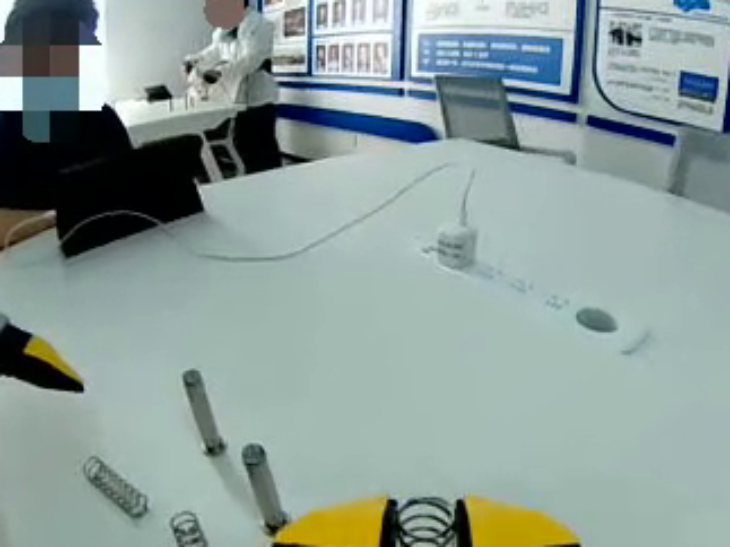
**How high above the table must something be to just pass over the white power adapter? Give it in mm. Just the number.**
41

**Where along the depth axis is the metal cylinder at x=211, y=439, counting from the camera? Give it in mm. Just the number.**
253

